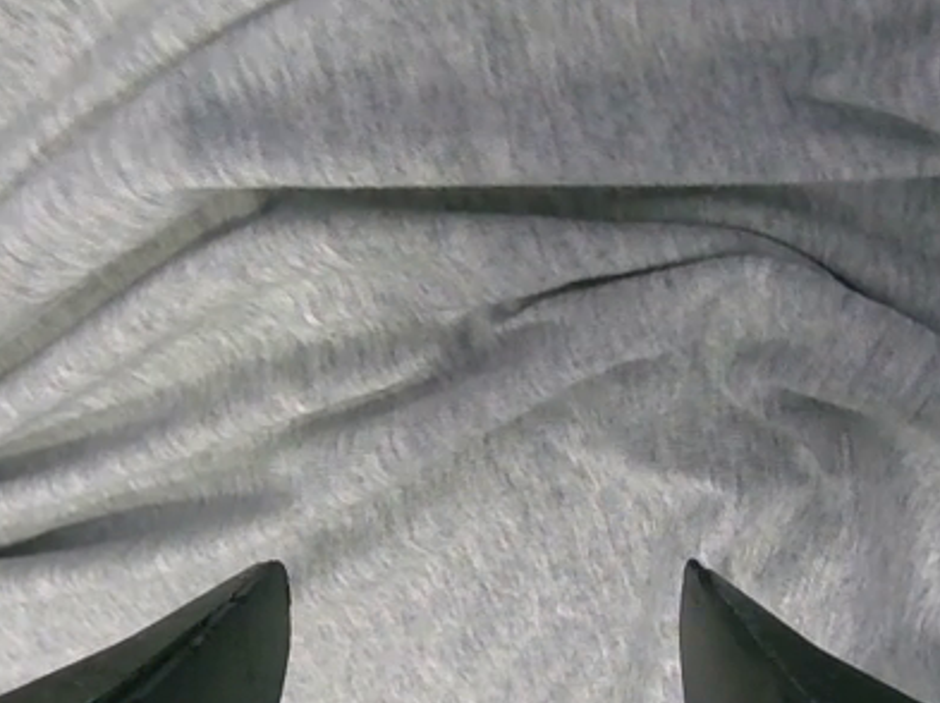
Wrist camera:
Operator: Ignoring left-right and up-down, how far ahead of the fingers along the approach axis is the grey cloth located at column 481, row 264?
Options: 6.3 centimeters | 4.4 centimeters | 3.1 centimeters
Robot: 4.4 centimeters
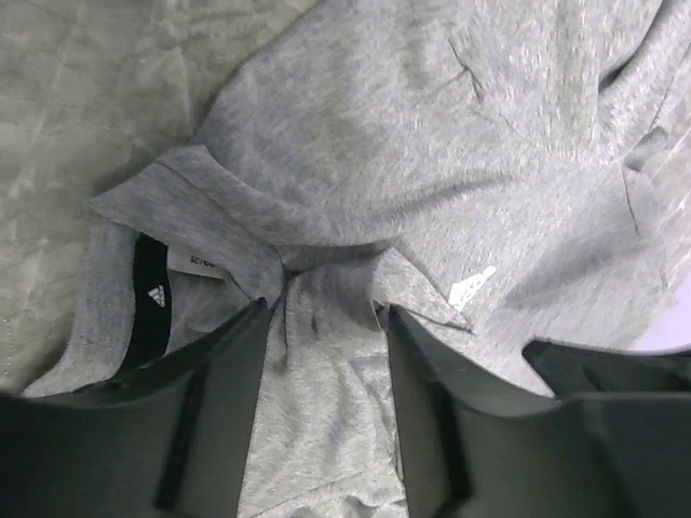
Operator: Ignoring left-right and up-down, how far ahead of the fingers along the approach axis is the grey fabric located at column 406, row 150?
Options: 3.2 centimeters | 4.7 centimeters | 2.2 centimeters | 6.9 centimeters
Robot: 6.9 centimeters
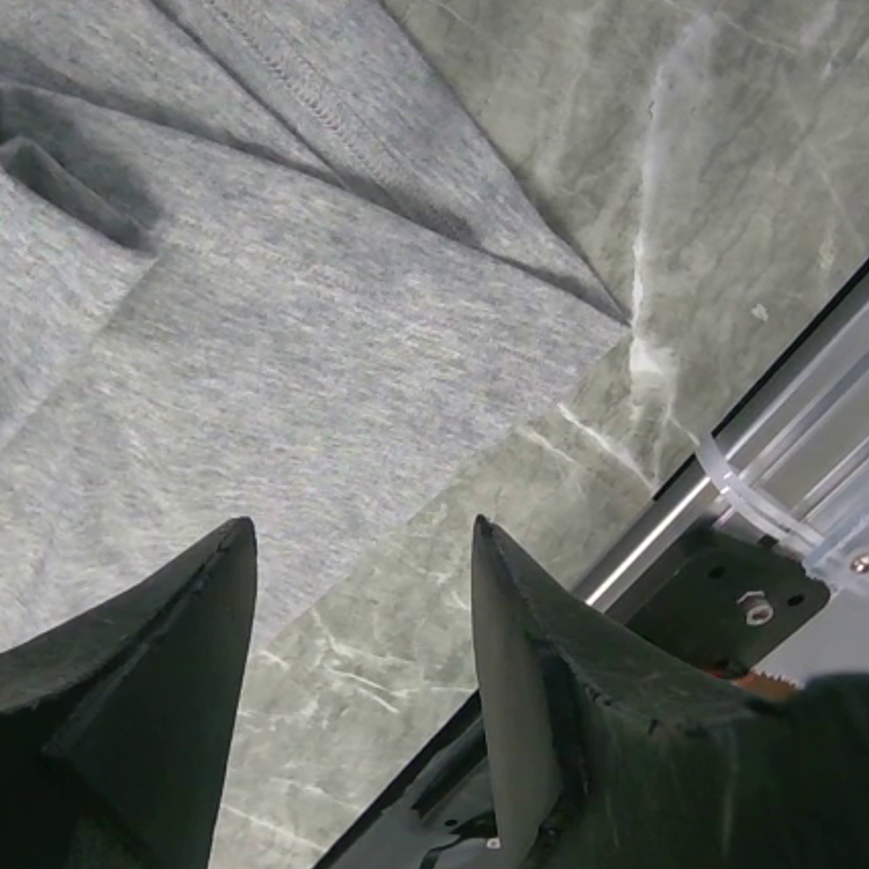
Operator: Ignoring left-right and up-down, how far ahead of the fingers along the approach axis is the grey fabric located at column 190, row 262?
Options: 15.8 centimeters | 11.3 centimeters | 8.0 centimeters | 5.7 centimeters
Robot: 8.0 centimeters
